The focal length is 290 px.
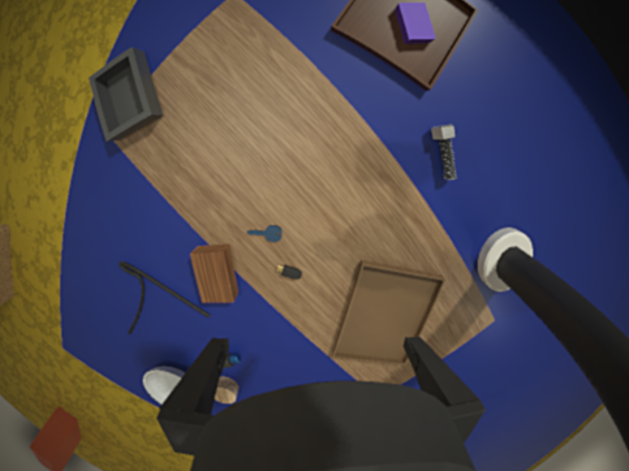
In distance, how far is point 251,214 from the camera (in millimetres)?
335

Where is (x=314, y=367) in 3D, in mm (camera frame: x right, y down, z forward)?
(2, 203, 415)

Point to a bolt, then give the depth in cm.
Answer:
(446, 148), 29.1 cm

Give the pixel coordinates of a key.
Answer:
(268,233)

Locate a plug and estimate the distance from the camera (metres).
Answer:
[289,272], 0.351 metres

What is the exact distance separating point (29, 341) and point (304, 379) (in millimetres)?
2550

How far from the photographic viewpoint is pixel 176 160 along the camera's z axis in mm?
312

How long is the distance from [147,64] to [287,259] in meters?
0.305

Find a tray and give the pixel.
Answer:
(386, 312)

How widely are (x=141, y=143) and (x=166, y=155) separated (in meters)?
0.040

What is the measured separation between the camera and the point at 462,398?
0.278ft

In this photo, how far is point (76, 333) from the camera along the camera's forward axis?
0.408 m

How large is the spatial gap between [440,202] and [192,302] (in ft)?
1.172

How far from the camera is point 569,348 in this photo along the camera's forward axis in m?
0.178

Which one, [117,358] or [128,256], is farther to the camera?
[117,358]

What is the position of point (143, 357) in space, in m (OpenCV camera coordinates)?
(-0.300, 0.213, 0.417)

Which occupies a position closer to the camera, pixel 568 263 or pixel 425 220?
pixel 425 220

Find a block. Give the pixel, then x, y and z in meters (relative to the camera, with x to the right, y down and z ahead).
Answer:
(215, 273), at (-0.119, 0.046, 0.331)

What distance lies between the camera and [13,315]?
1318mm

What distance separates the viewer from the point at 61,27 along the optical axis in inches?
29.69

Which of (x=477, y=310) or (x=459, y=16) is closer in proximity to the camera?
(x=459, y=16)

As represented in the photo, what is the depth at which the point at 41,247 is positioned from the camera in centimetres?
113.1
